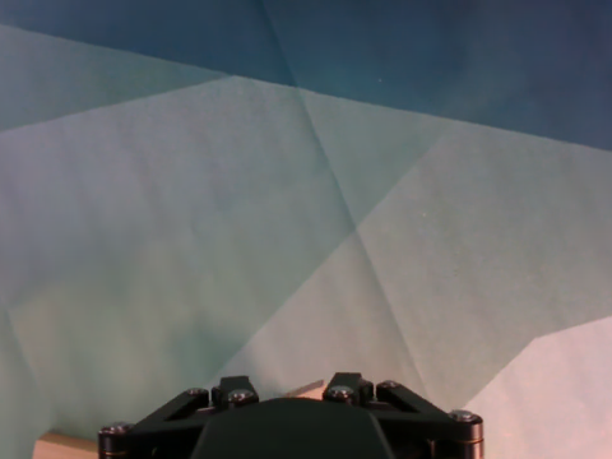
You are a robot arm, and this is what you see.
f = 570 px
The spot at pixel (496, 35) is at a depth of 34.5 cm.
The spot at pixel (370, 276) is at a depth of 34.5 cm.
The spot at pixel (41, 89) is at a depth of 34.8 cm.
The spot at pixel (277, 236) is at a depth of 34.6 cm.
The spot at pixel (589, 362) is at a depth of 34.3 cm.
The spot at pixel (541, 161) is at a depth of 34.4 cm.
